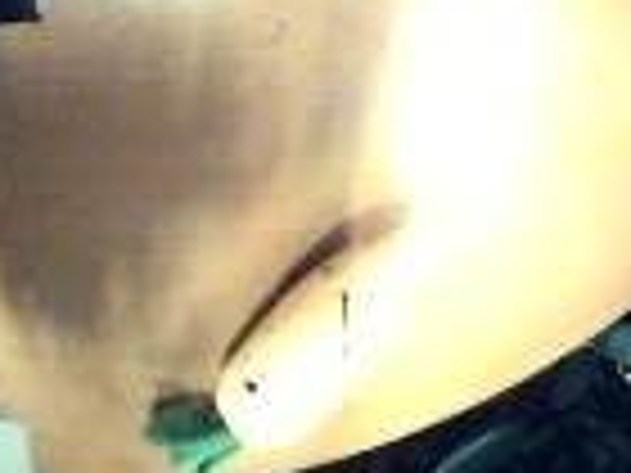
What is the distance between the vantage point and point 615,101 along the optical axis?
0.22m

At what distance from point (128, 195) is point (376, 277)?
0.12 meters

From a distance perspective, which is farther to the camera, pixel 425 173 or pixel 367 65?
pixel 425 173

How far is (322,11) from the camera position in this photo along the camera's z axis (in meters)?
0.14

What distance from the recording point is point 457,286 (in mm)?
248

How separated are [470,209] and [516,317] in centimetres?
16.3

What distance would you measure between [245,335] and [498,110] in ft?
0.72

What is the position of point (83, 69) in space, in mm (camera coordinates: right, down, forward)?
(-106, -68, 121)

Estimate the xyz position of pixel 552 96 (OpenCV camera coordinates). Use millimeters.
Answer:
(180, -104, 198)

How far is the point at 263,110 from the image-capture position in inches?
5.99

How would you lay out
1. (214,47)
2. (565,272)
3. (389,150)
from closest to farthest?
(214,47) < (389,150) < (565,272)

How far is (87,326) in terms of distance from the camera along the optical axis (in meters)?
0.17

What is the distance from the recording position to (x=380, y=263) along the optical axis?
0.15 m

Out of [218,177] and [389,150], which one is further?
[389,150]

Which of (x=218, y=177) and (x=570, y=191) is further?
(x=570, y=191)

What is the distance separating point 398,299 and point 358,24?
0.14 m

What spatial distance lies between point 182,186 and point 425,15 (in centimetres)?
15.7

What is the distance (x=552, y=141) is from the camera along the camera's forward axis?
21.7 cm

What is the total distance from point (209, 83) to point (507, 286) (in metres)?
0.28

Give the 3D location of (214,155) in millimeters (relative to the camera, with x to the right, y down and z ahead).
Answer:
(-49, -37, 154)

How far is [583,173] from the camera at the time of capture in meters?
0.25

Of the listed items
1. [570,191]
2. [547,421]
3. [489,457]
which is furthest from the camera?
[547,421]

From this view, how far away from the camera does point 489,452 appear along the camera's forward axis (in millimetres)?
1108
